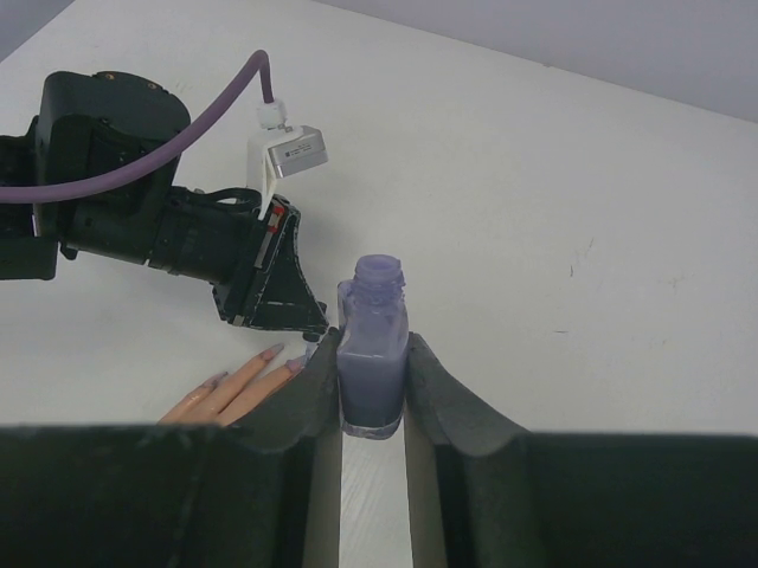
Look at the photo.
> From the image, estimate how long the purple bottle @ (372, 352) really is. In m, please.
0.051 metres.
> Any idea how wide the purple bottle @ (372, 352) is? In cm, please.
1.8 centimetres.
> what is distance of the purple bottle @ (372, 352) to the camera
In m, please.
0.117 metres.
